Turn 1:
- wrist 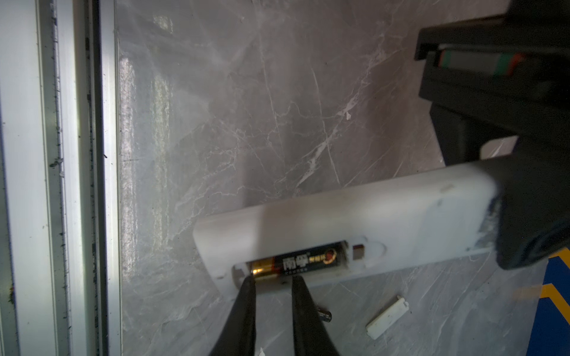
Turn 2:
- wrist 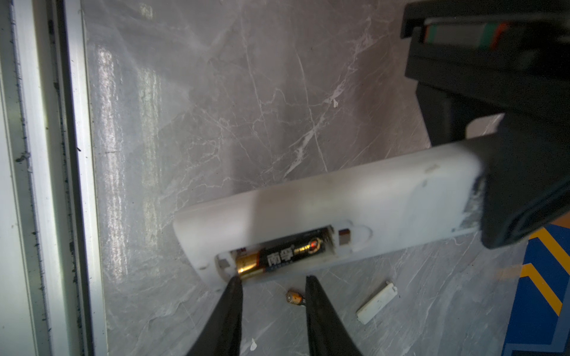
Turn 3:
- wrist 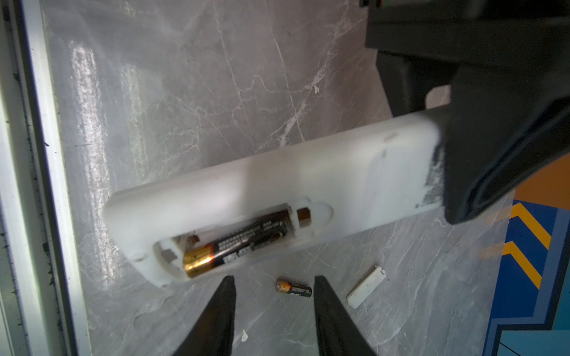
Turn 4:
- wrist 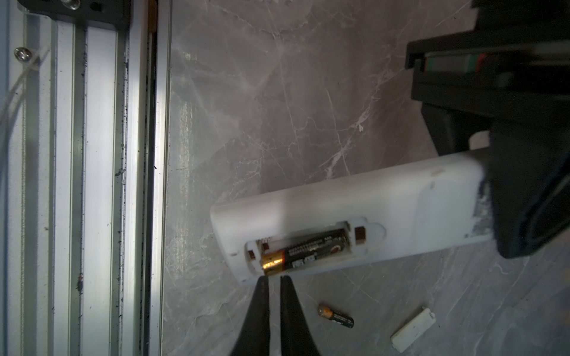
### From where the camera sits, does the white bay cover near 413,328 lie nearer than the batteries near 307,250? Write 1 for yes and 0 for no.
0

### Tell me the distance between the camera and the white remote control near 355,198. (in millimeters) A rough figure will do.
That's 91mm.

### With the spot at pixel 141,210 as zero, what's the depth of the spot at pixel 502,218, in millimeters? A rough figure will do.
Looks like -89mm.

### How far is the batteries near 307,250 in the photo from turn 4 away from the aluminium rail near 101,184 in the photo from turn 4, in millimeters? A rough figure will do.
It comes to 181mm.

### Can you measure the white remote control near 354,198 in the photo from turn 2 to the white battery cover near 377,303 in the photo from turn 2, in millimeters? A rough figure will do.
Looks like 253mm.

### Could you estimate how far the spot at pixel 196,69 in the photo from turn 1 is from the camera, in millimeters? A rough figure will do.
156mm from the camera.

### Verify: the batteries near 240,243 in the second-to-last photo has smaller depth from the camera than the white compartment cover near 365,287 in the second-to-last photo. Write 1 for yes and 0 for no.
1

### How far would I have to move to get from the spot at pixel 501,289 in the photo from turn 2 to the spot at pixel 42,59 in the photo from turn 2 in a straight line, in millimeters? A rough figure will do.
About 715mm.

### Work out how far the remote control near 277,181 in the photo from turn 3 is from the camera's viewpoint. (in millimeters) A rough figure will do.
I'd estimate 71mm.

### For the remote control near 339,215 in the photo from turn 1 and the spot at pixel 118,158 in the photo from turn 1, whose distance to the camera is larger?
The spot at pixel 118,158 in the photo from turn 1, by depth.

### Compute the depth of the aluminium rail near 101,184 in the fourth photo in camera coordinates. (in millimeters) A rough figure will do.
Estimated at 170mm.

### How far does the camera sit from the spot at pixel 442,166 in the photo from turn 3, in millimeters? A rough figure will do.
Close to 81mm.

